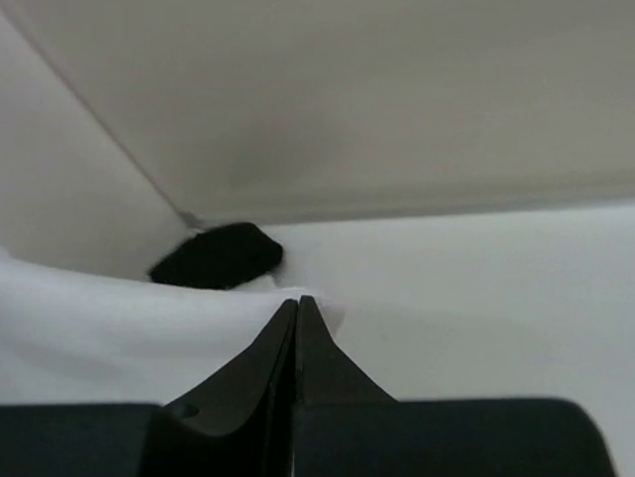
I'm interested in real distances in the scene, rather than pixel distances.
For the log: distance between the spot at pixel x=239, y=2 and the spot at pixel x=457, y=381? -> Roughly 50.1 cm.
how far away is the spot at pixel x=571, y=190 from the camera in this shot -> I'd say 66.6 cm.
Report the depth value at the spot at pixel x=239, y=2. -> Around 62.1 cm.
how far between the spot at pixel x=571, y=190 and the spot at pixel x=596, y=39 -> Straight line: 21.1 cm.
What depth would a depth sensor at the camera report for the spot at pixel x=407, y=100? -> 65.0 cm, roughly.
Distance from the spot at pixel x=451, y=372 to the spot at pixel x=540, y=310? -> roughly 12.0 cm
